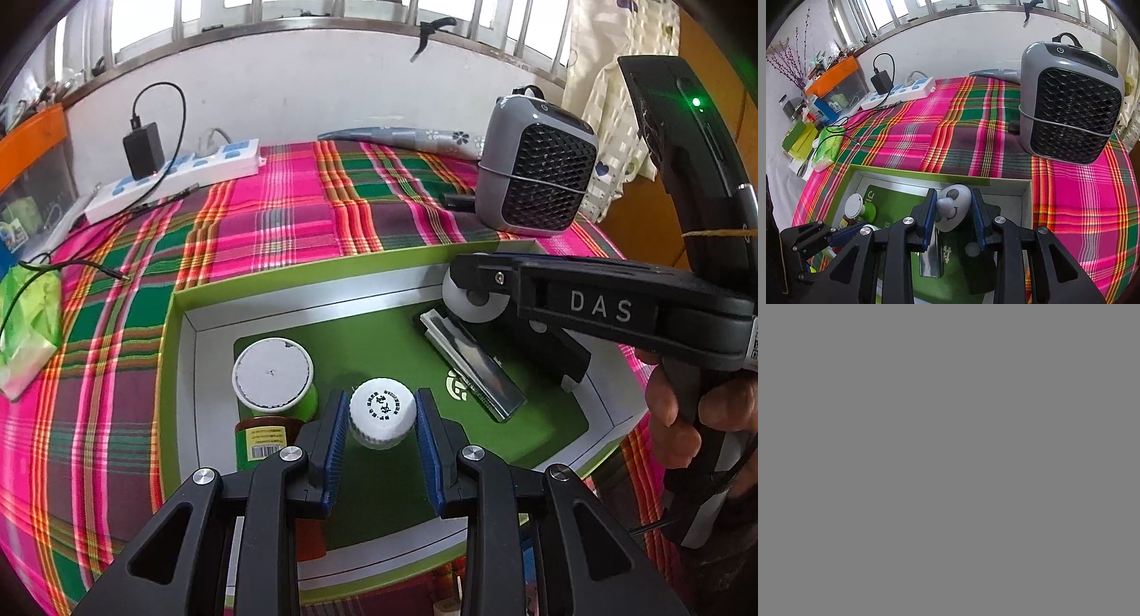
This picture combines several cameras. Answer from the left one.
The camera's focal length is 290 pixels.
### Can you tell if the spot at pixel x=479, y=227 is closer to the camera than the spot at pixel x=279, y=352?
no

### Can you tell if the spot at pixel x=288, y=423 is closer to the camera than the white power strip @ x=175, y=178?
yes

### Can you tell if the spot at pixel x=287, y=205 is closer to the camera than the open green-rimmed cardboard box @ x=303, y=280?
no

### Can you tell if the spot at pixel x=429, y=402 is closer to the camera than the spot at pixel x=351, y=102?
yes

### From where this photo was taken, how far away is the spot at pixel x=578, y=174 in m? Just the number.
0.189

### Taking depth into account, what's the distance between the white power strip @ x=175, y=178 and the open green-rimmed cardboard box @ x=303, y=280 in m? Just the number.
0.256

